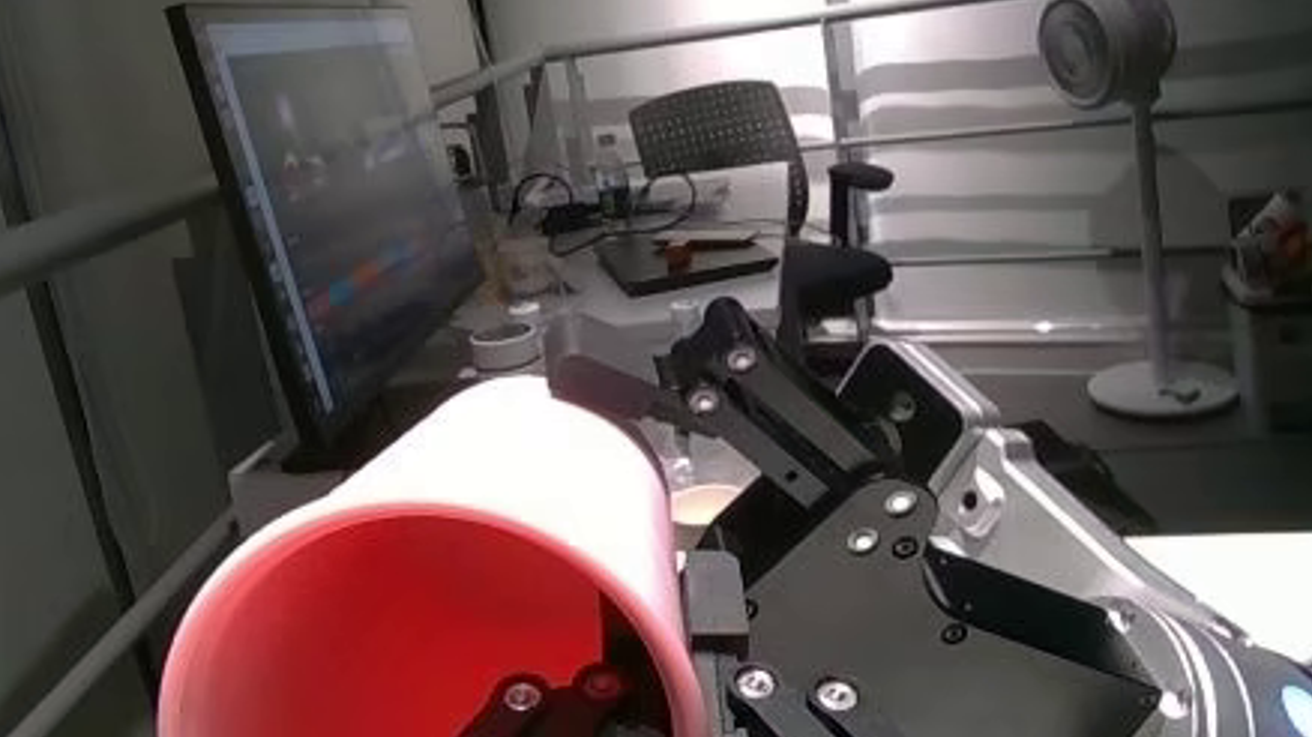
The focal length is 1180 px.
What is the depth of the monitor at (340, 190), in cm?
112.3
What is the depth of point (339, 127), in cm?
114.7
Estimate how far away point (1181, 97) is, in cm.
274.9
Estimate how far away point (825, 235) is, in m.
3.05
